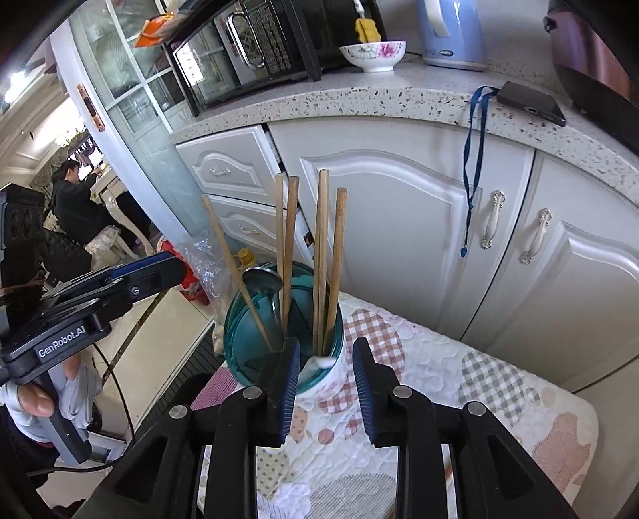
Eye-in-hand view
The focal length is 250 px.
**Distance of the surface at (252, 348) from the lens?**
Approx. 25.1 cm.

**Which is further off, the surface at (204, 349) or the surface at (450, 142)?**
The surface at (204, 349).

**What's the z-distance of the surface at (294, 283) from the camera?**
Approx. 24.8 cm.

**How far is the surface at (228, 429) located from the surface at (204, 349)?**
Approx. 110.0 cm.

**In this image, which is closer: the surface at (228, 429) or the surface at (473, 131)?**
The surface at (228, 429).

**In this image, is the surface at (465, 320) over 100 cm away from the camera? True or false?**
False.

